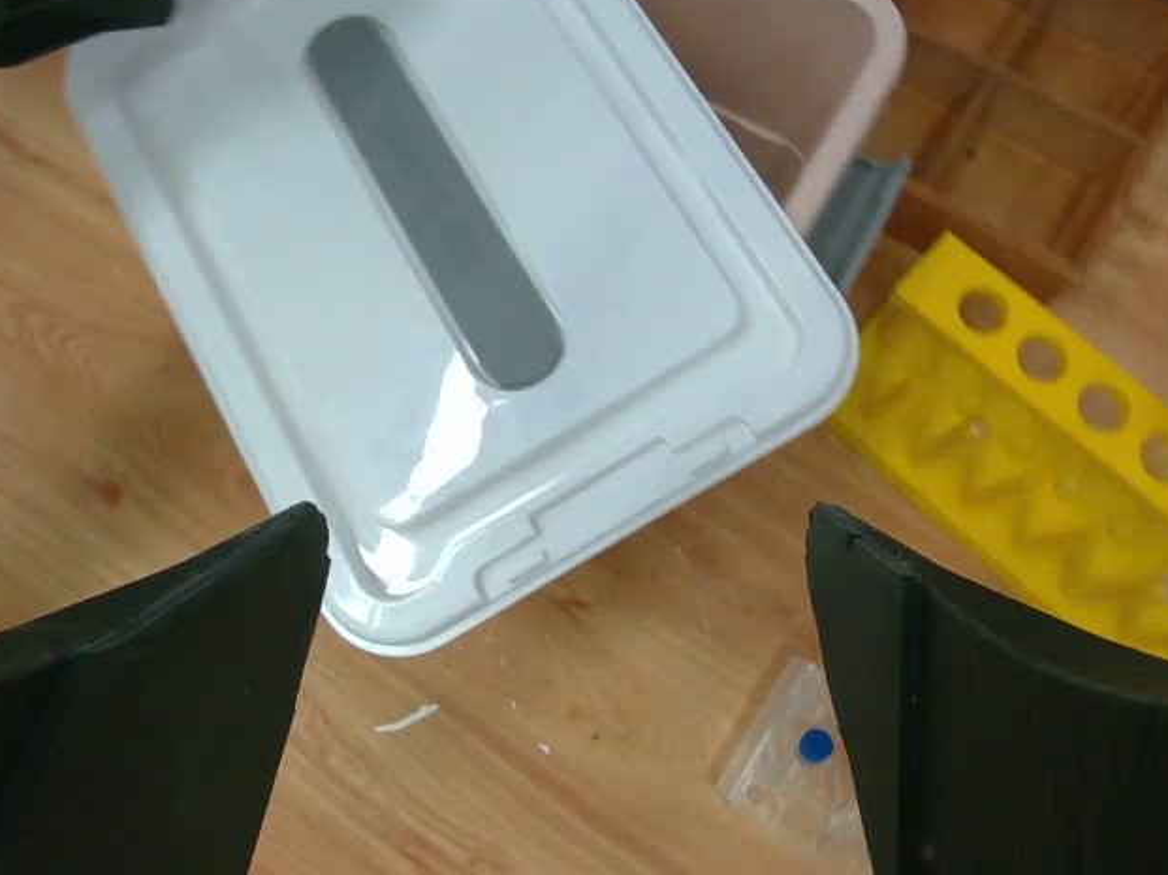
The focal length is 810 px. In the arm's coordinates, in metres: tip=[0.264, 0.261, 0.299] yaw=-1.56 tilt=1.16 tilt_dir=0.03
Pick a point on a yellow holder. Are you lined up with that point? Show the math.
Yellow holder: at (1123, 522)
Where the gripper would land, going straight down: (605, 611)
Offset right in the image: about 0.226 m
Offset up in the image: about 0.033 m
Image right, in the arm's axes = (cos(yaw), sin(yaw)) = (cos(-1.56), sin(-1.56)) = (0.011, -1.000)
Image up, in the arm's axes = (-sin(yaw), cos(yaw)) = (1.000, 0.011)
Move = offset right * image right + offset up * image up = 0.226 * (0.011, -1.000) + 0.033 * (1.000, 0.011) = (0.035, -0.226) m
New position = tip + move = (0.264, 0.261) + (0.035, -0.226) = (0.299, 0.035) m
Distance to move = sqrt(0.035^2 + (-0.226)^2) = 0.229 m
Lined up (within 0.02 m)? 0.229 >= 0.02, so no
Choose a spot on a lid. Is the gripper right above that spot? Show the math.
Lid: at (508, 305)
Where the gripper would land, going straight down: (605, 611)
Offset right in the image: about -0.031 m
Offset up in the image: about 0.098 m
Image right, in the arm's axes = (cos(yaw), sin(yaw)) = (cos(-1.56), sin(-1.56)) = (0.011, -1.000)
Image up, in the arm's axes = (-sin(yaw), cos(yaw)) = (1.000, 0.011)
Move = offset right * image right + offset up * image up = -0.031 * (0.011, -1.000) + 0.098 * (1.000, 0.011) = (0.098, 0.032) m
New position = tip + move = (0.264, 0.261) + (0.098, 0.032) = (0.362, 0.293) m
Distance to move = sqrt(0.098^2 + 0.032^2) = 0.103 m
Lined up (within 0.02 m)? 0.103 >= 0.02, so no
